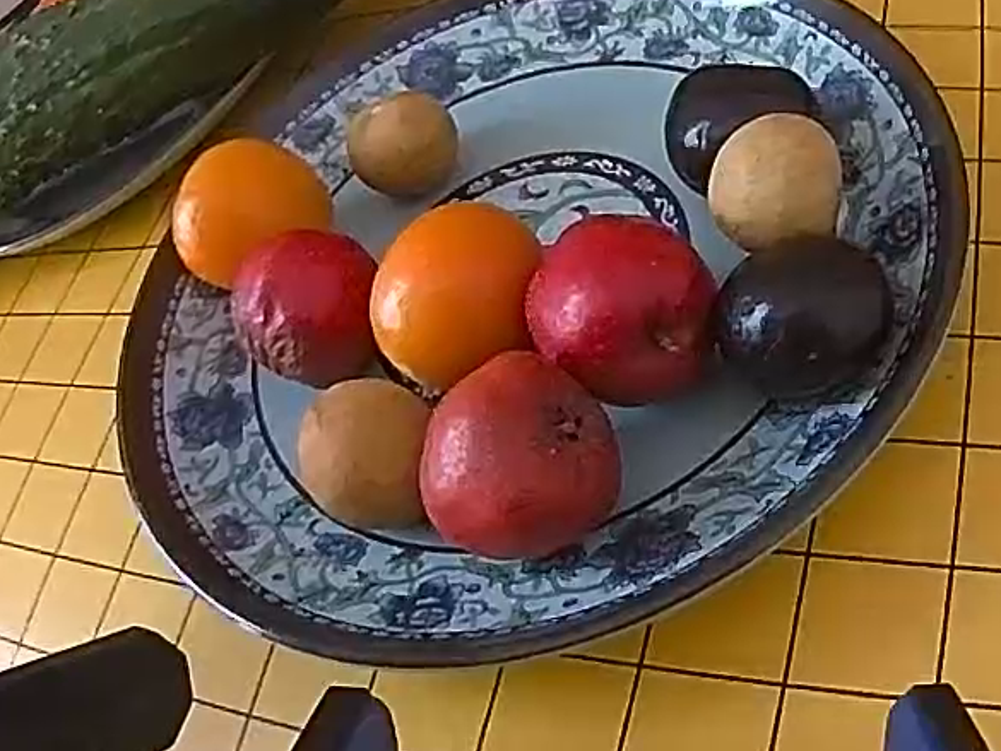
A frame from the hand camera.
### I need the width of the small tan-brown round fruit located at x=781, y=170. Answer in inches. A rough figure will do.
1 inch

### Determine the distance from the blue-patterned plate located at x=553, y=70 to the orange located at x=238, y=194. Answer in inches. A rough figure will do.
3 inches

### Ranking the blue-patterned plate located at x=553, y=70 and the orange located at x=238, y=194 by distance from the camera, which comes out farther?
the blue-patterned plate

